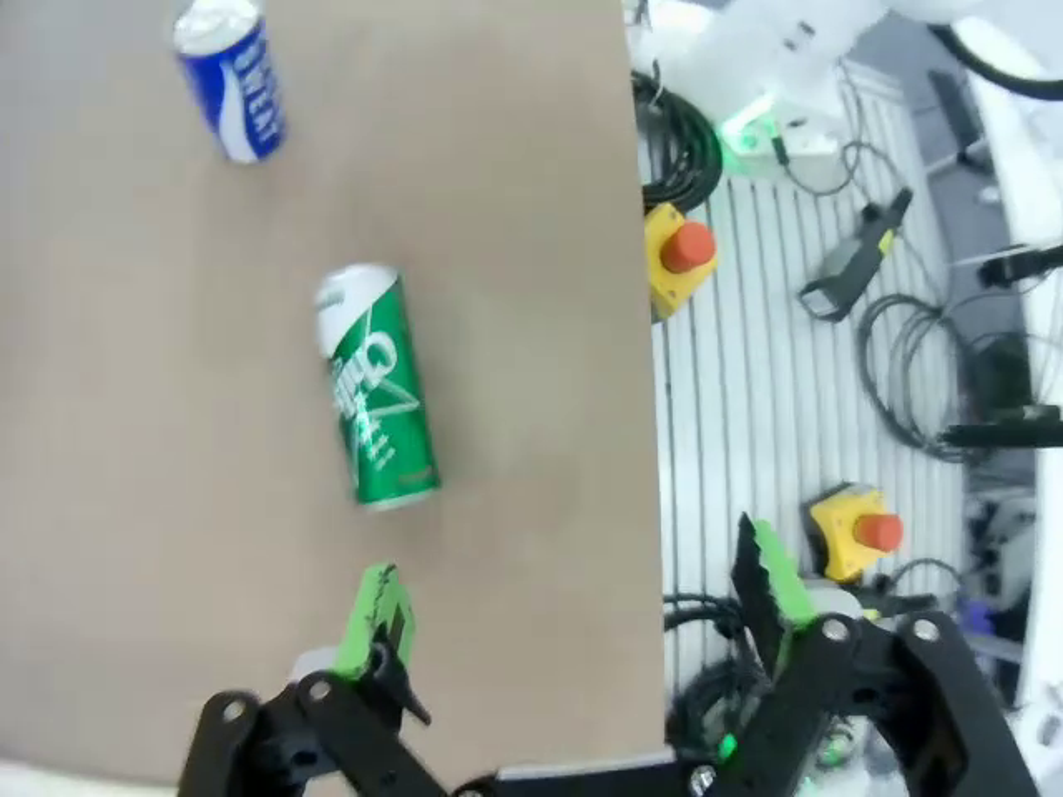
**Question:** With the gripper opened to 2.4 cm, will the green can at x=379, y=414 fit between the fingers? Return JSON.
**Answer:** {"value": false}

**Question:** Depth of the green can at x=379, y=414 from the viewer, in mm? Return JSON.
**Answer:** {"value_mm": 318}

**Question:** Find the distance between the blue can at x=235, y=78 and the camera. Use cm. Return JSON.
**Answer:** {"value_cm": 26.4}

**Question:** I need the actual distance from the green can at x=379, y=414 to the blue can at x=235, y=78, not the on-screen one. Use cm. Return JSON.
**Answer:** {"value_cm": 20.4}

